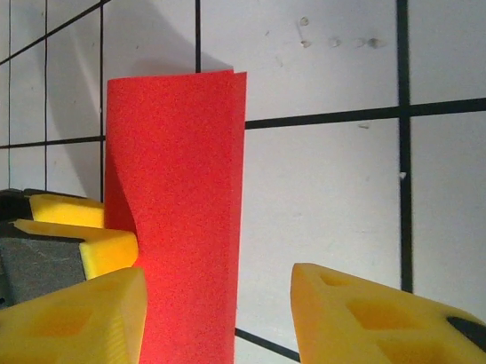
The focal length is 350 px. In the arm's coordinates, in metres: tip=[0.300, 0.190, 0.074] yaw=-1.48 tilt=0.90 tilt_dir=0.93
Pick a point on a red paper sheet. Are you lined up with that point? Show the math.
Red paper sheet: at (176, 128)
Spot straight below the gripper: (325, 249)
Error right in the image ≈ -0.076 m
Error up in the image ≈ 0.058 m
Image right, in the arm's axes = (cos(yaw), sin(yaw)) = (cos(-1.48), sin(-1.48)) = (0.091, -0.996)
Image up, in the arm's axes = (-sin(yaw), cos(yaw)) = (0.996, 0.091)
Move = error right · image right + error up · image up = -0.076 · (0.091, -0.996) + 0.058 · (0.996, 0.091) = (0.051, 0.081) m
Goal = tip + move = (0.300, 0.190) + (0.051, 0.081) = (0.351, 0.271) m
Distance to move = √(0.051² + 0.081²) = 0.096 m
Lined up (within 0.02 m)? 0.096 ≥ 0.02, so no
